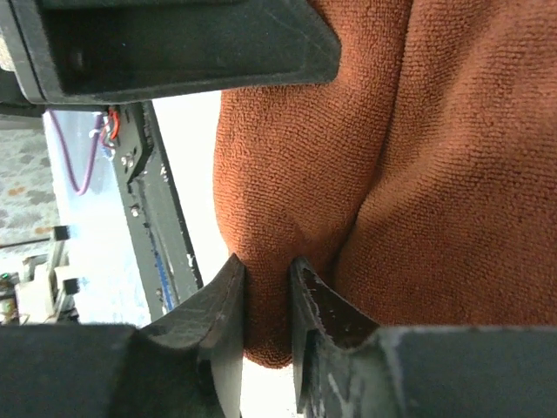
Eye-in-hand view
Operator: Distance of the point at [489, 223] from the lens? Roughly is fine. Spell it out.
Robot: One hundred one millimetres
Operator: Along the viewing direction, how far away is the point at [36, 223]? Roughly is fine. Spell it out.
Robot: One thousand eight hundred ninety-three millimetres
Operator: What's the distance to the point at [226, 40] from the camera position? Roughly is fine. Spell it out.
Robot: One hundred five millimetres
